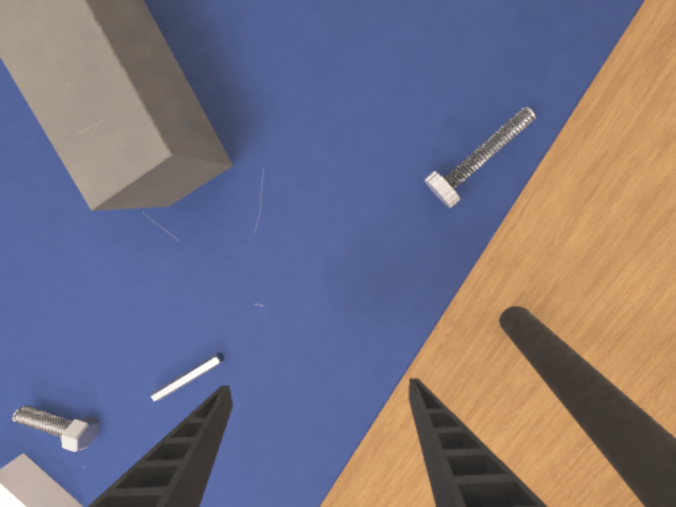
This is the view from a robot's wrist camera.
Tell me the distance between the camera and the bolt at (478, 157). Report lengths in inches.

It's 5.6 inches away.

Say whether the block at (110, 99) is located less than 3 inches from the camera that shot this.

no

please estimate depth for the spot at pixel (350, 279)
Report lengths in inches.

Its depth is about 7.0 inches.

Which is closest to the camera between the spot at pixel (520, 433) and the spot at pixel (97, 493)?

It's the spot at pixel (97, 493).

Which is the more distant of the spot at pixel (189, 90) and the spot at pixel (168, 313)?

The spot at pixel (168, 313) is deeper.

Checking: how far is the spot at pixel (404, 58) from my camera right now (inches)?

I'd say 6.0 inches.

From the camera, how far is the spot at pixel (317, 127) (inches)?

I'd estimate 6.5 inches.

